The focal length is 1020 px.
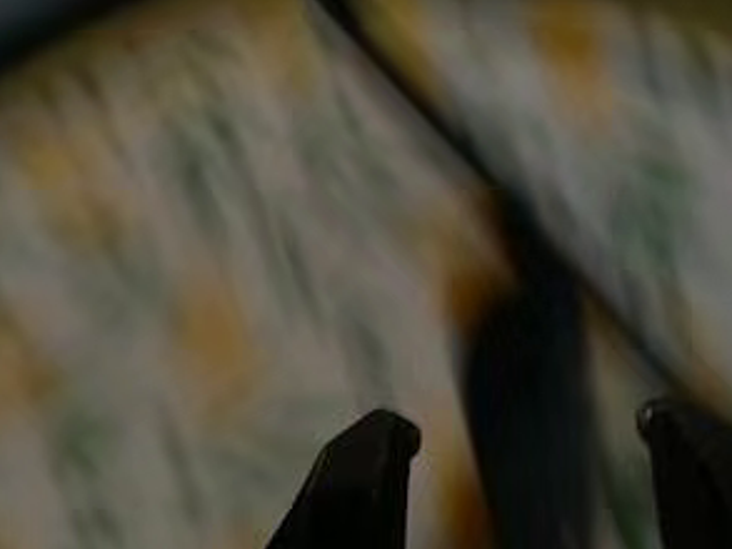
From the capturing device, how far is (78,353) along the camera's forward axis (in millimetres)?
171

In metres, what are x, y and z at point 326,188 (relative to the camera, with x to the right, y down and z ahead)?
(-0.006, -0.015, 0.176)

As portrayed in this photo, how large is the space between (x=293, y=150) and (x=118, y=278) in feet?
0.122

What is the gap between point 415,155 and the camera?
0.173 metres

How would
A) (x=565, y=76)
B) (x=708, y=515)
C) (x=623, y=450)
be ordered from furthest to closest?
(x=565, y=76) > (x=623, y=450) > (x=708, y=515)

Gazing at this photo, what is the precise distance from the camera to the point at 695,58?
0.151 m

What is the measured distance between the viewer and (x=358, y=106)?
0.183m

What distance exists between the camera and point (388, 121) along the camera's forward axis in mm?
179

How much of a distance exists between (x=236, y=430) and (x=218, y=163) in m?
0.054

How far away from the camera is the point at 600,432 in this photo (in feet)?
0.415

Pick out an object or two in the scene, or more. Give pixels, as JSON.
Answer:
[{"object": "dark utensil handle", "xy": [513, 338]}]

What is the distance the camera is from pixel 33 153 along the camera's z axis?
0.198 meters

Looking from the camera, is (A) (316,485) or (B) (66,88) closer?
(A) (316,485)

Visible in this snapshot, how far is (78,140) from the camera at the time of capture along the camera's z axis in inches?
7.77

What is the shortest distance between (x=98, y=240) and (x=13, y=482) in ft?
0.147

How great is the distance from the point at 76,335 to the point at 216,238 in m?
0.028

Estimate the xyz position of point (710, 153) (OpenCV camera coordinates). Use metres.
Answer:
(0.049, -0.017, 0.141)

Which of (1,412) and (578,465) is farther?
(1,412)
